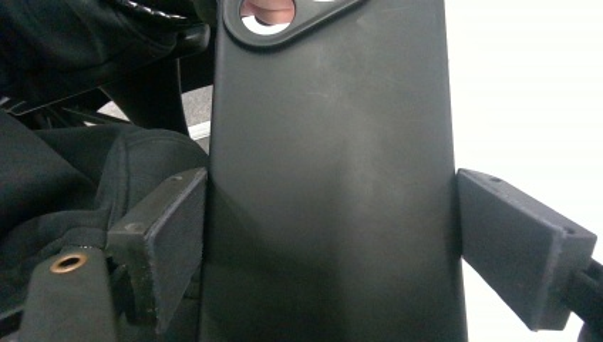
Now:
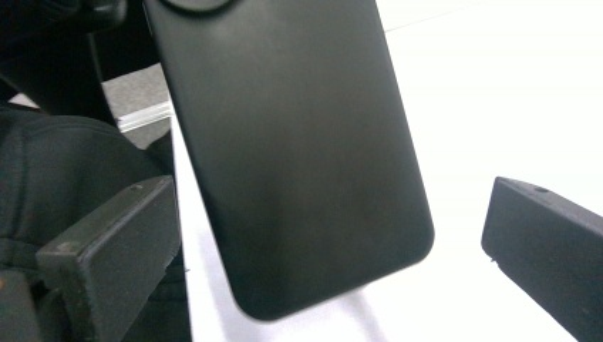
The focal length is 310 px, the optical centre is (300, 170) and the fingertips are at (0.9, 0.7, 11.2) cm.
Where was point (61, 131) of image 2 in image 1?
[155, 143]
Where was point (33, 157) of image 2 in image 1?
[133, 165]
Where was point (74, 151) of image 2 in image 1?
[165, 161]
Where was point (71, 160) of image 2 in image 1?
[163, 169]
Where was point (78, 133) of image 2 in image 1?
[168, 145]
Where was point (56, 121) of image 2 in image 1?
[150, 134]
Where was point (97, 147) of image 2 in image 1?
[182, 158]
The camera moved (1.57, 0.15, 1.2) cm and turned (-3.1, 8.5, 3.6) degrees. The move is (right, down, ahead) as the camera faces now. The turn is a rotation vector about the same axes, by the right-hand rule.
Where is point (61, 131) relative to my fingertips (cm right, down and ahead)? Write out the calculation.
Match in image 1: (155, 143)
Lens distortion: small
With the camera's turn undone = (155, 143) rotated by (3.1, -8.5, -3.6) degrees = (91, 134)
Shift in x = 91 − 61 = 30 px
Pixels from centre = 91 − 300 = -209 px
Depth = (focal length × move right − pixels from centre × move ahead) / shift = (310 × 1.57 − (-209) × 1.2) / 30 = (486.7 − (-250.8)) / 30 = 737.5 / 30 = 24.6 cm
Right of the camera ≈ -19.2 cm
Down from the camera ≈ -3.1 cm
From the fingertips = (right, down, depth) − fingertips = (-19.2, -3.1, 24.6) − (0.9, 0.7, 11.2) = (-20.1, -3.8, 13.4) cm
Would the fingertips close on that exact spot? no
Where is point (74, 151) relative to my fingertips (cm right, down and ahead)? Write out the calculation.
Match in image 1: (165, 161)
Lens distortion: small
With the camera's turn undone = (165, 161) rotated by (3.1, -8.5, -3.6) degrees = (105, 153)
Shift in x = 105 − 74 = 31 px
Pixels from centre = 105 − 300 = -195 px
Depth = (focal length × move right − pixels from centre × move ahead) / shift = (310 × 1.57 − (-195) × 1.2) / 31 = (486.7 − (-234)) / 31 = 720.7 / 31 = 23.2 cm
Right of the camera ≈ -17.1 cm
Down from the camera ≈ -1.4 cm
From the fingertips = (right, down, depth) − fingertips = (-17.1, -1.4, 23.2) − (0.9, 0.7, 11.2) = (-18.0, -2.1, 12.0) cm
Would the fingertips close on that exact spot? no
